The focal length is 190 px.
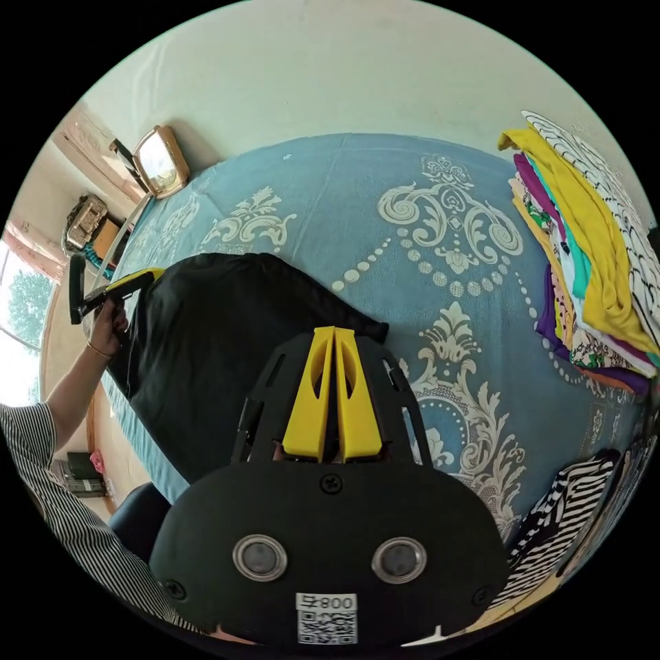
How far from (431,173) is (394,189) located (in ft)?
0.323

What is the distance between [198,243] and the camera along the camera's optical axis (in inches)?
14.10

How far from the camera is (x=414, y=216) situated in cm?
23.9

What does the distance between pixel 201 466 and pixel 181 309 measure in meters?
0.281

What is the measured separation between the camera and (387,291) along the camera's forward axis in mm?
220

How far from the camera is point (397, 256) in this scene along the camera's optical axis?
22.9 cm

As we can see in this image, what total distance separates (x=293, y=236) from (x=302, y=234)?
17 mm

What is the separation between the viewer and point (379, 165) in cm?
28.4

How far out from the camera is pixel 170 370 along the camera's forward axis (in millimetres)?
272

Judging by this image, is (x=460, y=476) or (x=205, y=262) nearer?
(x=460, y=476)

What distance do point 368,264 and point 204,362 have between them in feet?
0.905

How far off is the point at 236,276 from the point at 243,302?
0.060 metres

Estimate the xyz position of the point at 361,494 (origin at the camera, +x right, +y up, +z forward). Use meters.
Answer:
(0.008, -0.044, 0.042)

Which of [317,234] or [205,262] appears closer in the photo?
[317,234]

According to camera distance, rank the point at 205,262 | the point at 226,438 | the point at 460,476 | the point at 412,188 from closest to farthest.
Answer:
the point at 460,476
the point at 226,438
the point at 412,188
the point at 205,262

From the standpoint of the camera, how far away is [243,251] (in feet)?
0.994

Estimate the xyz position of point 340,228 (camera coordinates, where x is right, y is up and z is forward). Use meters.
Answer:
(0.012, 0.159, 0.263)

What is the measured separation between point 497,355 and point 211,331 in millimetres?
389

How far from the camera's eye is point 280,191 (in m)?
0.326

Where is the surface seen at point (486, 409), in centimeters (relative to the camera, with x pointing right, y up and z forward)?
(16.5, -7.9, 15.8)

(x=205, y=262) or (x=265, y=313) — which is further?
(x=205, y=262)

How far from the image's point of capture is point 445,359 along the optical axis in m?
0.185

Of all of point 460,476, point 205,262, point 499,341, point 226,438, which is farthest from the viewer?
point 205,262
